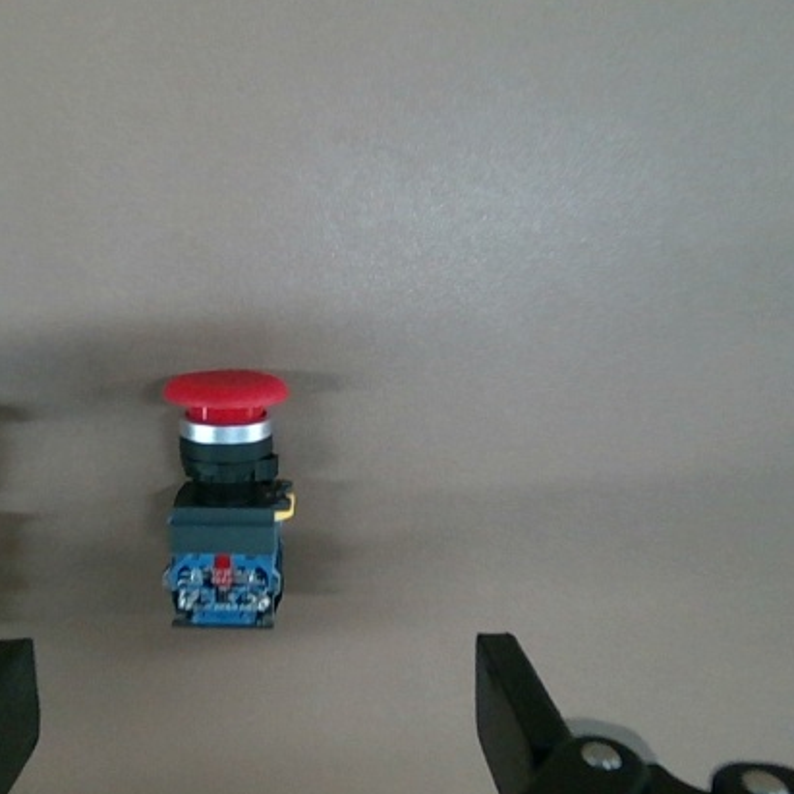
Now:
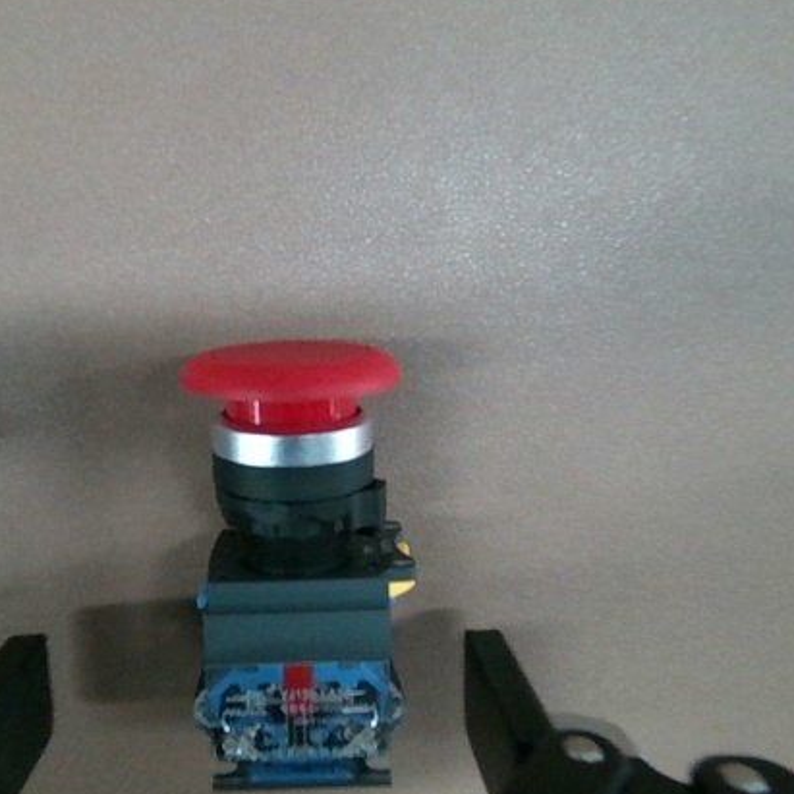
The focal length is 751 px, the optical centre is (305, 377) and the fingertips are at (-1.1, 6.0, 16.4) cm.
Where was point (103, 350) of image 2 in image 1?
[118, 370]
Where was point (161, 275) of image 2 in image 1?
[153, 316]
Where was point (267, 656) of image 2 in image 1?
[205, 550]
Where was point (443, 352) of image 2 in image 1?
[325, 380]
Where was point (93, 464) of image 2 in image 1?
[110, 438]
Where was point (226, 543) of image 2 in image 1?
[187, 488]
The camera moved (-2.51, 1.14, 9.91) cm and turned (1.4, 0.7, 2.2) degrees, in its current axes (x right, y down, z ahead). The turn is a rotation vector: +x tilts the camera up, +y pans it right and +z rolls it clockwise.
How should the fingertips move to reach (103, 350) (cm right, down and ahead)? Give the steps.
Same point in image 1: (118, 370)
Lens distortion: small
Corrected for the turn = (118, 370) rotated by (-1.4, -0.7, -2.2) degrees = (108, 396)
Shift in y = 396 - 350 = 46 px
Pixels from centre = 396 - 377 = 19 px
Depth = (focal length · move down - pixels from centre · move ahead) / shift = (751 · 1.14 - 19 · 9.91) / 46 = (856.14 - 188.29) / 46 = 667.85 / 46 = 14.5 cm
Right of the camera = (x - centre x) · depth / focal length = (103 - 305) · 14.5 / 751 = -3.9 cm
Down from the camera = (y - centre y) · depth / focal length = (350 - 377) · 14.5 / 751 = -0.5 cm
Offset = (right, down, depth) - fingertips = (-3.9, -0.5, 14.5) - (-1.1, 6.0, 16.4) = (-2.8, -6.5, -1.9) cm
If I closed now, would that point be between the fingertips? no
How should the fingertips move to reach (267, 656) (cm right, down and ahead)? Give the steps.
Same point in image 1: (205, 550)
Lens distortion: small
Corrected for the turn = (205, 550) rotated by (-1.4, -0.7, -2.2) degrees = (202, 574)
Shift in y = 574 - 656 = -82 px
Pixels from centre = 574 - 377 = 197 px
Depth = (focal length · move down - pixels from centre · move ahead) / shift = (751 · 1.14 - 197 · 9.91) / (-82) = (856.14 - 1952.27) / (-82) = -1096.13 / (-82) = 13.4 cm
Right of the camera = (x - centre x) · depth / focal length = (267 - 305) · 13.4 / 751 = -0.7 cm
Down from the camera = (y - centre y) · depth / focal length = (656 - 377) · 13.4 / 751 = 5.0 cm
Offset = (right, down, depth) - fingertips = (-0.7, 5.0, 13.4) - (-1.1, 6.0, 16.4) = (0.4, -1.0, -3.0) cm
If I closed now, would that point be between the fingertips? maybe
